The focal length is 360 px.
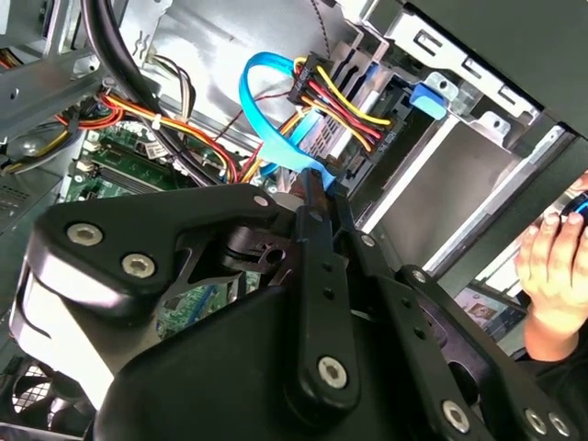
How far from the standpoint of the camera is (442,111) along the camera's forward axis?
0.164 m

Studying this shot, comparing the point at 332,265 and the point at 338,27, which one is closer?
the point at 332,265

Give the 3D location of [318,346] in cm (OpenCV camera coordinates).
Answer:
(0.5, 2.4, 6.7)

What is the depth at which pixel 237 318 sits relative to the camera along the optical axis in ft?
0.249

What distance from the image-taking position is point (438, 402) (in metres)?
0.066

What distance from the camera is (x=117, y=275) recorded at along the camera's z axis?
6.5 cm

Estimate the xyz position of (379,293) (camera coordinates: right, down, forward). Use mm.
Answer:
(23, 20, 96)

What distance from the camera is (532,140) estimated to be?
16.7 cm

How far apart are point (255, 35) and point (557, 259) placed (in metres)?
0.379

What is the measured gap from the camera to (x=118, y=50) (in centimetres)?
18.4

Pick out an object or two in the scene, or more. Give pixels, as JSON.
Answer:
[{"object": "blue flat cable", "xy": [265, 123]}]

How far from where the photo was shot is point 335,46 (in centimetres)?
29.1

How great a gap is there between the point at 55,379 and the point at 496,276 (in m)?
0.481

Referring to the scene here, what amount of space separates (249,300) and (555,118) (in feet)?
0.536

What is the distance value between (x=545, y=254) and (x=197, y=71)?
0.401 m

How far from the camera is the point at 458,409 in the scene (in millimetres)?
67

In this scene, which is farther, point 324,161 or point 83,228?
point 324,161

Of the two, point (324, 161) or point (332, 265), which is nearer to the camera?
point (332, 265)
